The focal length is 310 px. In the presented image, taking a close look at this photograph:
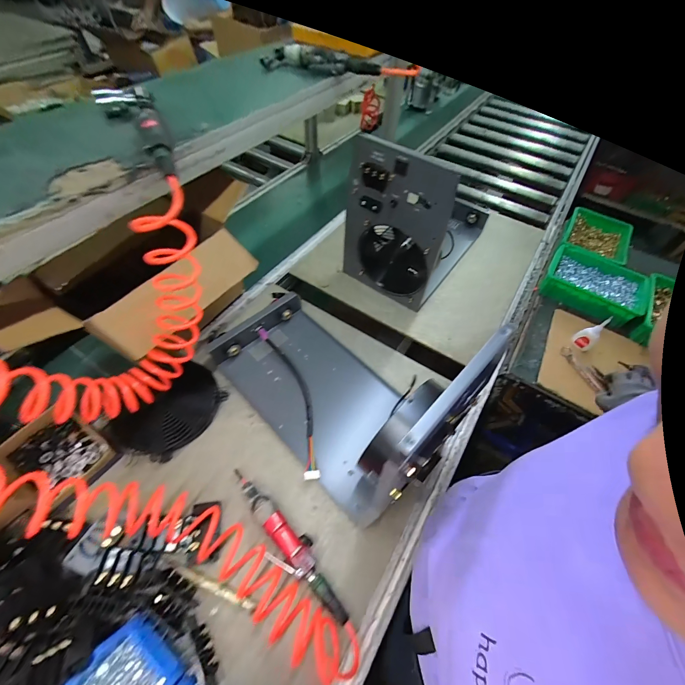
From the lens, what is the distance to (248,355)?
0.767 meters

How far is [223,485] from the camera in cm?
59.6

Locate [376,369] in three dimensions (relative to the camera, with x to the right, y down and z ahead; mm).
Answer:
(83, 65, 769)

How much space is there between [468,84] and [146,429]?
1696 mm

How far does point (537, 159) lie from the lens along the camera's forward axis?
1259 mm

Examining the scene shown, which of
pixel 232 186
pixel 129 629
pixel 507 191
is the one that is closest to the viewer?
pixel 129 629

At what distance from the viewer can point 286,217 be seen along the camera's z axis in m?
1.262

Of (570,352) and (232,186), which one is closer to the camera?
(570,352)

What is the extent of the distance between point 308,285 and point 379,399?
1.299 feet

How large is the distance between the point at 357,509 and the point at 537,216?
1174 mm

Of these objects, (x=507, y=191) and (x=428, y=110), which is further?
(x=428, y=110)

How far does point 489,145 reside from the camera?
1296 mm

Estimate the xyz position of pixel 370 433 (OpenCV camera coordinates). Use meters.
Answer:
(0.060, 0.194, 0.674)

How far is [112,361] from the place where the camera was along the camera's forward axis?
29.23 inches

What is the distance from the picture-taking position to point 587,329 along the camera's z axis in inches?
29.42

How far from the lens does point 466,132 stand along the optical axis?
1.372 metres

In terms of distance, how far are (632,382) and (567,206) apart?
0.872 metres

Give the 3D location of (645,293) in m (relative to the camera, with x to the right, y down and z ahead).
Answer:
(0.815, -0.131, 0.846)

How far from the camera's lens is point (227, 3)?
1.695m

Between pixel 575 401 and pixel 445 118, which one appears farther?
pixel 445 118

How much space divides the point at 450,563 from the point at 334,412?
411mm

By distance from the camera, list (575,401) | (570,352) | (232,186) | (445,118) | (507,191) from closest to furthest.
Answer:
(575,401) < (570,352) < (232,186) < (507,191) < (445,118)

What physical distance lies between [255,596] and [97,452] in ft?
1.313
